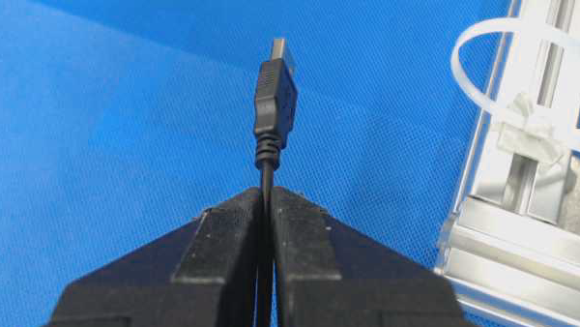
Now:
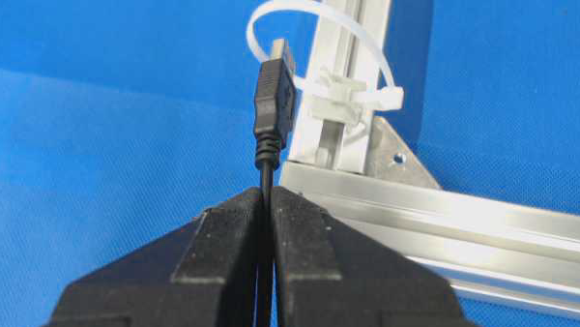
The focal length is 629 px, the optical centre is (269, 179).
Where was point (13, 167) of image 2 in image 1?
[152, 151]
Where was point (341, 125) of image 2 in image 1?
[533, 162]
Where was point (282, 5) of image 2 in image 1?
[513, 27]
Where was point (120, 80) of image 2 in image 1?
hidden
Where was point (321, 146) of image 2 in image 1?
[506, 183]
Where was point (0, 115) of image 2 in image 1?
[143, 90]
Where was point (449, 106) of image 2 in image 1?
out of view
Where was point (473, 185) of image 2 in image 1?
out of view
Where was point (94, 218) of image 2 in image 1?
hidden
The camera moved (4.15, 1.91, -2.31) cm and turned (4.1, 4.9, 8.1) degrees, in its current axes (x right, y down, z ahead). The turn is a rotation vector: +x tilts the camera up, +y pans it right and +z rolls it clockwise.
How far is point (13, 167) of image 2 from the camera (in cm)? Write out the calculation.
Match in image 1: (152, 151)
Lens distortion: small
Corrected for the turn = (152, 151) rotated by (-4.1, -4.9, -8.1) degrees = (96, 217)
Shift in x = 96 - 13 = 83 px
Pixels from centre = 96 - 269 = -173 px
Depth = (focal length * move right - pixels from centre * move ahead) / shift = (629 * 4.15 - (-173) * (-2.31)) / 83 = (2610.35 - 399.63) / 83 = 2210.72 / 83 = 26.6 cm
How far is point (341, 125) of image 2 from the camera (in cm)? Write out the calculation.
Match in image 1: (533, 162)
Lens distortion: small
Corrected for the turn = (533, 162) rotated by (-4.1, -4.9, -8.1) degrees = (470, 175)
Shift in x = 470 - 341 = 129 px
Pixels from centre = 470 - 269 = 201 px
Depth = (focal length * move right - pixels from centre * move ahead) / shift = (629 * 4.15 - 201 * (-2.31)) / 129 = (2610.35 - (-464.31)) / 129 = 3074.66 / 129 = 23.8 cm
